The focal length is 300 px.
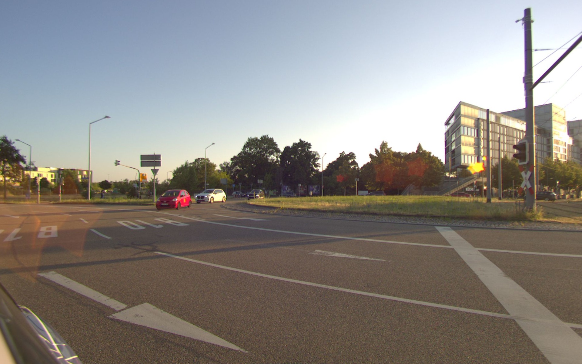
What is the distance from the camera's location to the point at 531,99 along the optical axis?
12537 millimetres

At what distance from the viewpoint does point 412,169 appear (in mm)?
70094

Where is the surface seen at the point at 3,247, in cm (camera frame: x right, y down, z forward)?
(-728, 166, 777)

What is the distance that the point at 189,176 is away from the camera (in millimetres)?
63717

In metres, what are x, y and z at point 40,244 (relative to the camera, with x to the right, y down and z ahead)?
(-6.63, 1.66, 8.17)

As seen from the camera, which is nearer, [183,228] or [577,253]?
[577,253]

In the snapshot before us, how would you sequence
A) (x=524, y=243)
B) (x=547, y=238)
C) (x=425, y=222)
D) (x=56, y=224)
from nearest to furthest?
(x=524, y=243) → (x=547, y=238) → (x=425, y=222) → (x=56, y=224)

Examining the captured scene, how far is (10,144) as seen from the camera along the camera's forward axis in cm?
5422

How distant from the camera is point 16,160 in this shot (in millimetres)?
54572

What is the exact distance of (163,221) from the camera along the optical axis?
1402cm

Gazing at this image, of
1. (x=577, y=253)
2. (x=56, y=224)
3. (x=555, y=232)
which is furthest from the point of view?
(x=56, y=224)

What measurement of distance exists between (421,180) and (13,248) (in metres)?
70.5

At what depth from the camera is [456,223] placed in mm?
11443

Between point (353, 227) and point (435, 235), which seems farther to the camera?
point (353, 227)

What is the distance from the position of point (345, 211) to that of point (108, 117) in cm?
3396

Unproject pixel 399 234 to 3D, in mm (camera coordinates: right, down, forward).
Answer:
(3442, 1594, 9208)

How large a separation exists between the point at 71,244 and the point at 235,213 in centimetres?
1034

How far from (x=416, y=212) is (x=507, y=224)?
373 cm

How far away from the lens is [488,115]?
1117 inches

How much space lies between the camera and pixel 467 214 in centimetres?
1277

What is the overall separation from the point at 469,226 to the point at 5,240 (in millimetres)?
14939

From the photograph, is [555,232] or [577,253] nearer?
[577,253]

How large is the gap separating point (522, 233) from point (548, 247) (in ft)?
7.88
